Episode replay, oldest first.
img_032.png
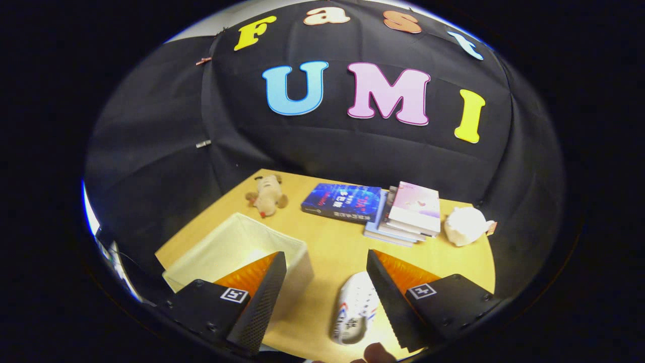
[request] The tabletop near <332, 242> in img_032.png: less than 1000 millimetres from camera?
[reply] yes
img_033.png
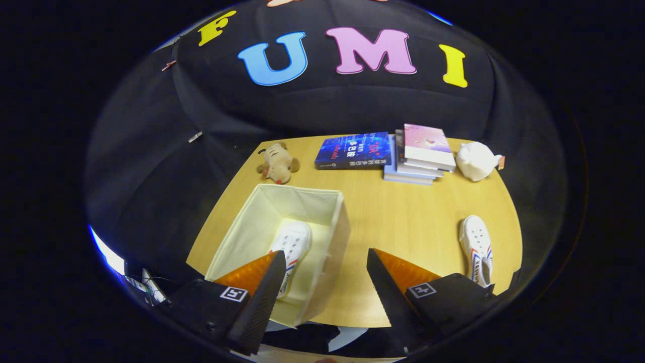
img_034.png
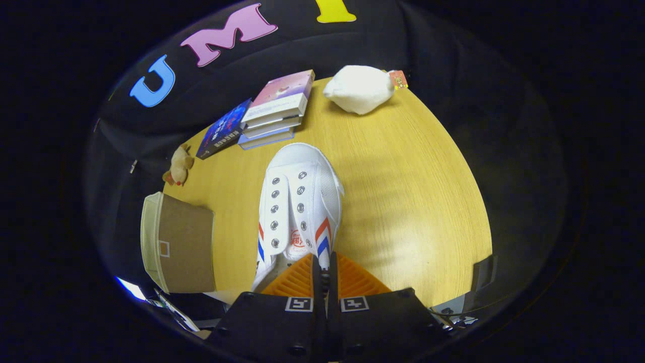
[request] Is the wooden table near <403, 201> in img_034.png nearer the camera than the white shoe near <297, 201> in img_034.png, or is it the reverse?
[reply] the white shoe
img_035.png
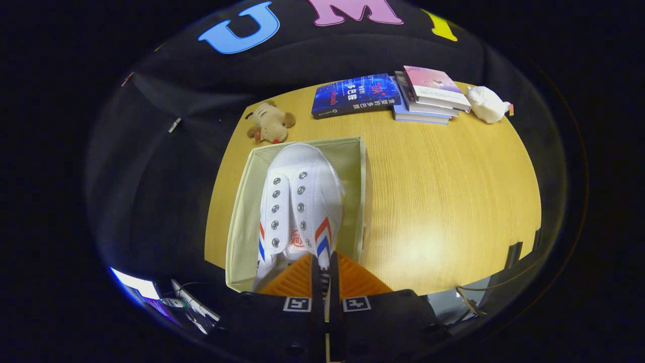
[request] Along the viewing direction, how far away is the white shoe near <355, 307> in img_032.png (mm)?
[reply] 243 millimetres
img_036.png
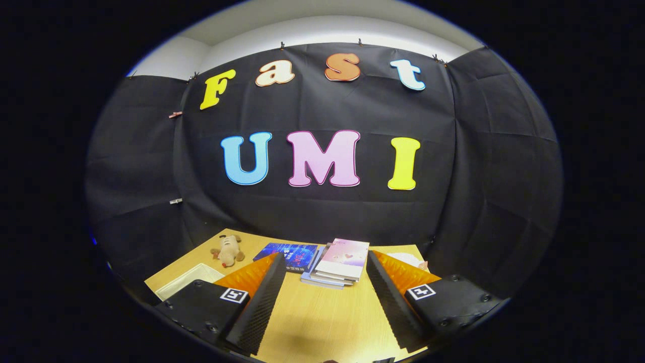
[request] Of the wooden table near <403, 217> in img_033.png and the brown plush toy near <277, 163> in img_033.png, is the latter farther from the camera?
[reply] yes
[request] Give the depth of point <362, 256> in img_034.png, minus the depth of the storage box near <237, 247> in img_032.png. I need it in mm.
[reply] -93 millimetres
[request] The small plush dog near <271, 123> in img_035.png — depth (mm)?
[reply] 463 millimetres
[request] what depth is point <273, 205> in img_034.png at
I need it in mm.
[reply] 141 millimetres
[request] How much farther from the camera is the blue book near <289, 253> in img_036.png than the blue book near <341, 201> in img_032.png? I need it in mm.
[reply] 88 millimetres
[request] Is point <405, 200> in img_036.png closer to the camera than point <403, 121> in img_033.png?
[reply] no
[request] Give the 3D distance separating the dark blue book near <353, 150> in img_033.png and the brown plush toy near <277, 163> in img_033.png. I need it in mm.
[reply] 279 millimetres
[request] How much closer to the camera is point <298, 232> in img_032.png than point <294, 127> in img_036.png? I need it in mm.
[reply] 286 millimetres
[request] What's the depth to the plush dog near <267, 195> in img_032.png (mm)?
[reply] 582 millimetres
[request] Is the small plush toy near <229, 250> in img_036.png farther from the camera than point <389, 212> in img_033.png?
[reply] yes
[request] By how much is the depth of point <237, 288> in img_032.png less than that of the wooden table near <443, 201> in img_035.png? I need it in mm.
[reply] 215 millimetres
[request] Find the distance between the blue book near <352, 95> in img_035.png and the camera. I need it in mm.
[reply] 405 millimetres
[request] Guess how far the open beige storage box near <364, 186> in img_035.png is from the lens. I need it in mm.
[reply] 181 millimetres
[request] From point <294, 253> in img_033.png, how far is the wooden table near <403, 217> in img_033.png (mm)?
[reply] 300 millimetres
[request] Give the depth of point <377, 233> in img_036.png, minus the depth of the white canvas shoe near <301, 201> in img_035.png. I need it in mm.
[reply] 726 millimetres
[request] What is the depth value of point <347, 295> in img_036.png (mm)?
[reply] 446 millimetres
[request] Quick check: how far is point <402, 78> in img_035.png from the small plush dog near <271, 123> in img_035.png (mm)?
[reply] 465 millimetres
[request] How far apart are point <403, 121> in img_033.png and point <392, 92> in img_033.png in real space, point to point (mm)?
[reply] 180 millimetres
